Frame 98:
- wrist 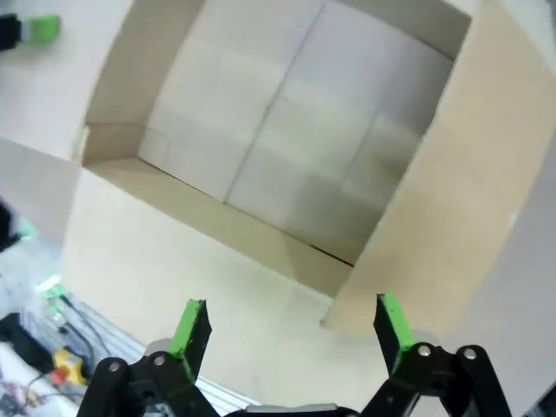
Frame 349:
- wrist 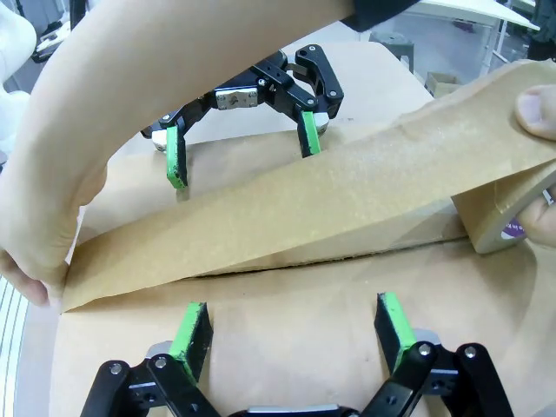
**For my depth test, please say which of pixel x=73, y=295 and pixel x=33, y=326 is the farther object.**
pixel x=33, y=326

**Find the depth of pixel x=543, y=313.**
12.9 cm

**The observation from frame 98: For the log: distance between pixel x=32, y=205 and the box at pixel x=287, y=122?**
39.5 cm

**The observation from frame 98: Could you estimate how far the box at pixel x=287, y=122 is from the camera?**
30.0 cm

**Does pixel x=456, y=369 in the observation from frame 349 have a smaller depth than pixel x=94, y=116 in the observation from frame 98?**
yes

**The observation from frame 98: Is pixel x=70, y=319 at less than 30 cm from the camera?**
no

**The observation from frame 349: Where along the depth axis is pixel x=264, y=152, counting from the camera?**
23.6 cm

